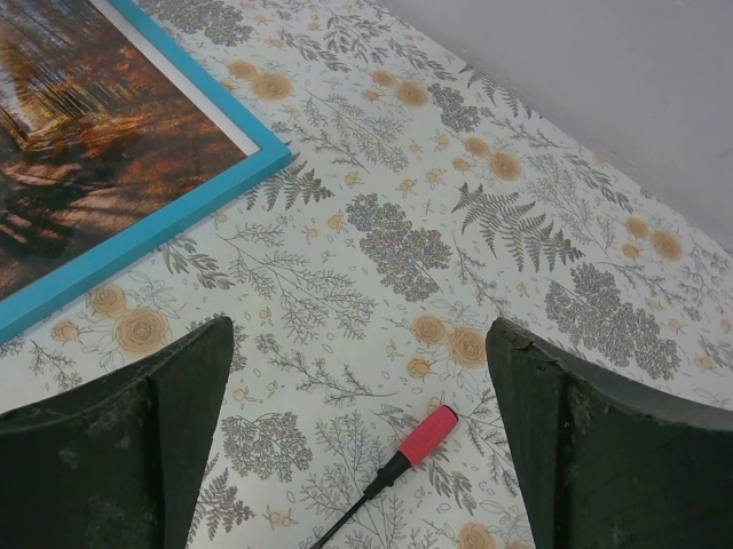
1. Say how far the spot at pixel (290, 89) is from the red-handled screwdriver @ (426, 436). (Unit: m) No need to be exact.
0.41
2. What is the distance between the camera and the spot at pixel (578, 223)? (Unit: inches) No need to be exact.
20
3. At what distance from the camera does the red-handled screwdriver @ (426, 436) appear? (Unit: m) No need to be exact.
0.36
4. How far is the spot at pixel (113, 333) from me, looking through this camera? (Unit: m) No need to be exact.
0.36
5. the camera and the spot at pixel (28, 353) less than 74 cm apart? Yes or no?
yes
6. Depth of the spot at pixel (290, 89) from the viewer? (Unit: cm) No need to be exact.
52
